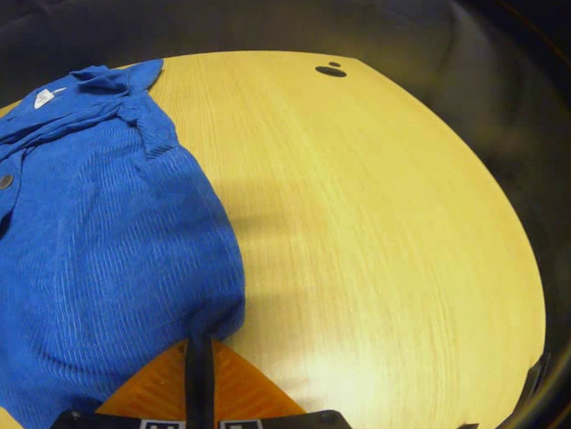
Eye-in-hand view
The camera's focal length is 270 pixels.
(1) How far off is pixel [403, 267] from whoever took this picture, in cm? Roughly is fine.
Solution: About 18 centimetres
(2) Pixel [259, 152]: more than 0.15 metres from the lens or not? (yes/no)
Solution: Yes
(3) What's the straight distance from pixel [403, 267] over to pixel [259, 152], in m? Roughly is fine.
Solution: About 0.16 metres
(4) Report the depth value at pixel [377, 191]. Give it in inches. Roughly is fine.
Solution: About 9 inches
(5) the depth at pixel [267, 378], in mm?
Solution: About 98 millimetres
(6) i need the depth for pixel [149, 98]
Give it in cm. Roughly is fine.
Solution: About 27 centimetres
